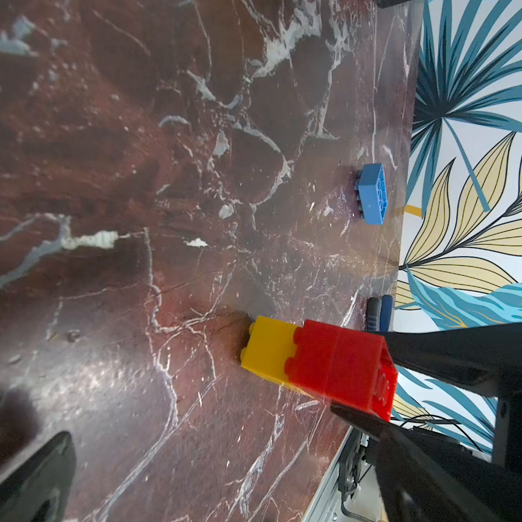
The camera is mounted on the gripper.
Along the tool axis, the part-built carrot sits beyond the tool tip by 5.1 cm.
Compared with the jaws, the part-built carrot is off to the right.
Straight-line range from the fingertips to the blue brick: 32.6 cm.
